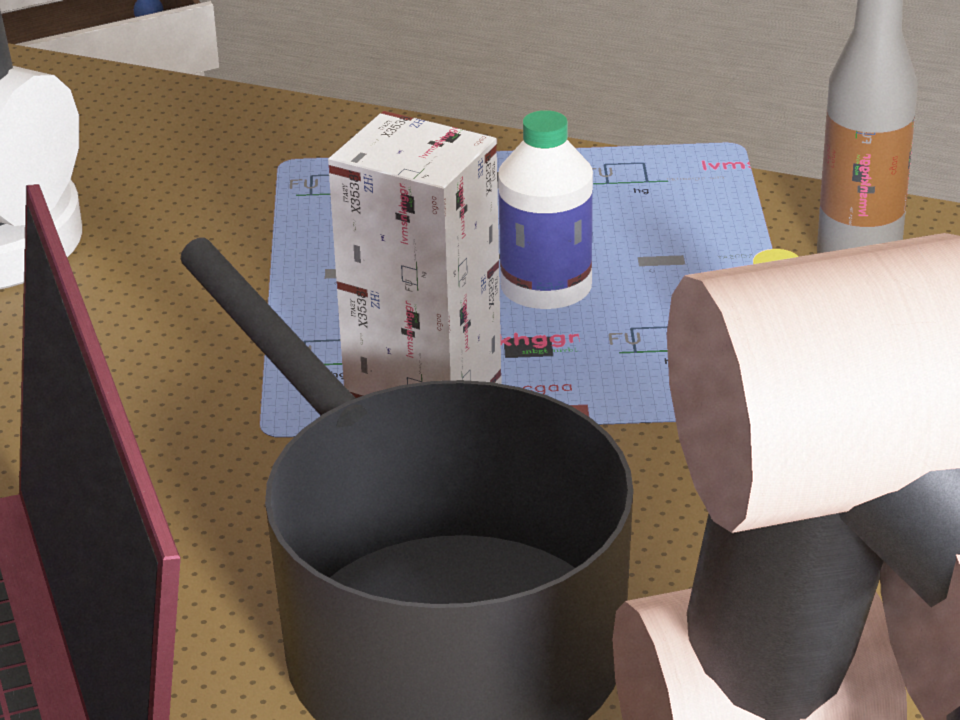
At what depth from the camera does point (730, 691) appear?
1.02m

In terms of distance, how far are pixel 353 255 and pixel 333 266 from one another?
0.25 m

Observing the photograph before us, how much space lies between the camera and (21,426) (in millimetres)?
1395

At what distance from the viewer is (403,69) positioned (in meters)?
3.48

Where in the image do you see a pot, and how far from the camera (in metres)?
(438, 536), 1.393 metres

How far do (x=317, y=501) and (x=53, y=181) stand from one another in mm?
435

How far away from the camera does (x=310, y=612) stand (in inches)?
47.93

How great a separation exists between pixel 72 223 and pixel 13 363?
14.5 centimetres

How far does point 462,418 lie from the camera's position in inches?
52.99

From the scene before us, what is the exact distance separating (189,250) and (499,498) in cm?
24.3

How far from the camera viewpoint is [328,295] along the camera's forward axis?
1620 mm

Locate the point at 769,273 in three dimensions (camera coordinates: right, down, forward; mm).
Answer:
(110, -33, 874)

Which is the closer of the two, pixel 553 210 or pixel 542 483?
pixel 542 483

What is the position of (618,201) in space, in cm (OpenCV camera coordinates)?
(10.3, -11.8, 171.6)

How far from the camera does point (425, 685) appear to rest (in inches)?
47.44

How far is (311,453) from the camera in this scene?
4.293ft

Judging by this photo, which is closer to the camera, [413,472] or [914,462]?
[914,462]

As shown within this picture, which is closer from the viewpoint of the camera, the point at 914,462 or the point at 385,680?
the point at 914,462
